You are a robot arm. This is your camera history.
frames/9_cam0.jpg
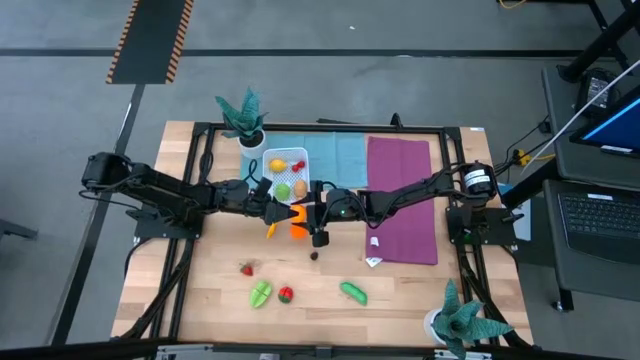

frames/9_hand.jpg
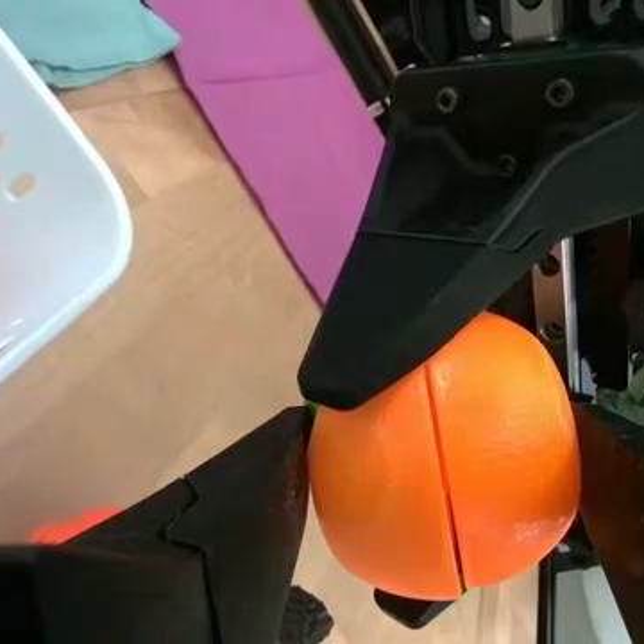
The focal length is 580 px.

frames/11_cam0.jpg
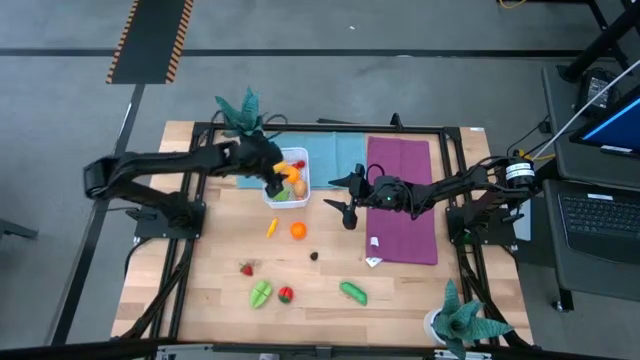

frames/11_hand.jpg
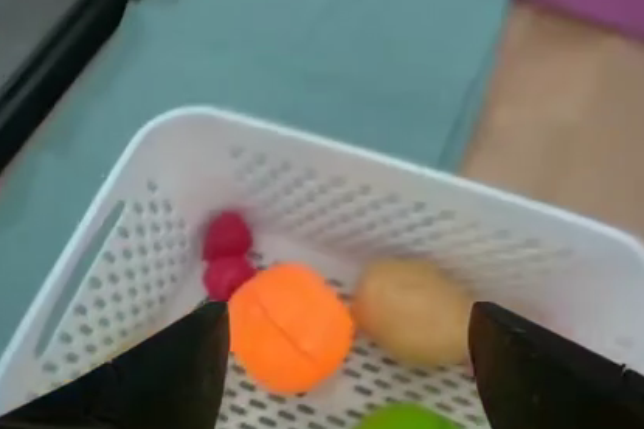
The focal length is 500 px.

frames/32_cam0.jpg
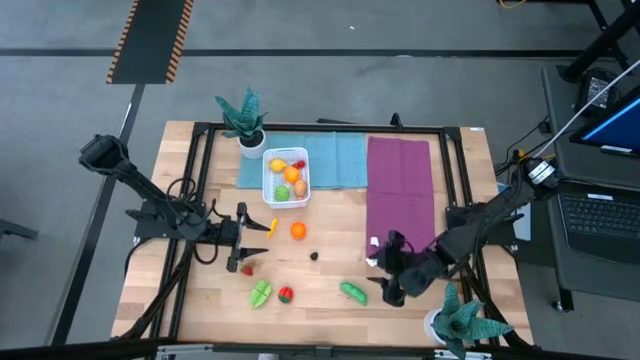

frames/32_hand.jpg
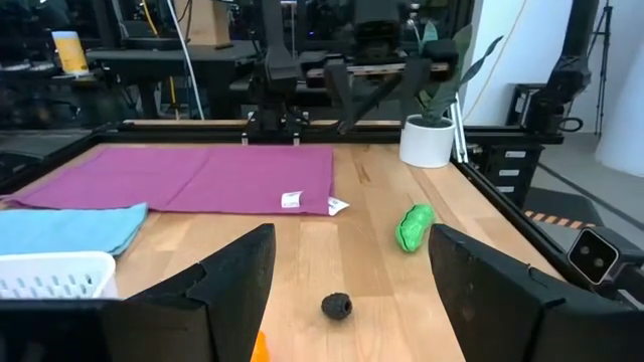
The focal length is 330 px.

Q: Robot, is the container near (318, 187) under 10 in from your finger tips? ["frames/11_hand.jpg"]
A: Yes
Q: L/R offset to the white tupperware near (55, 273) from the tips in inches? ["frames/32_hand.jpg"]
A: 8.0 in left
